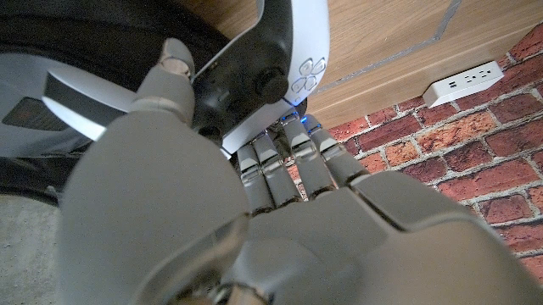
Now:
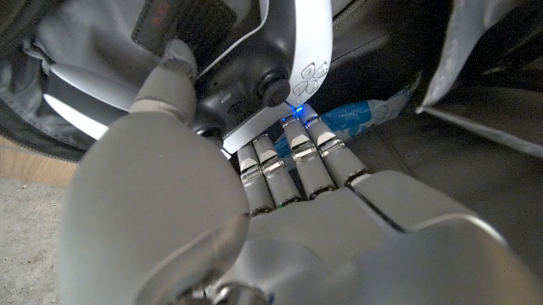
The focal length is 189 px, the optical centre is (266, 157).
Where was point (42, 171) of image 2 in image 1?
out of view
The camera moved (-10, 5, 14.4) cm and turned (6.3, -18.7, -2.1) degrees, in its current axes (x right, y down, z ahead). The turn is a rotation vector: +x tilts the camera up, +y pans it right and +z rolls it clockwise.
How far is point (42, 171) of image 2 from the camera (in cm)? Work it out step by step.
Same point in image 1: out of view, so can't triangulate
Depth by eye: about 46.9 cm
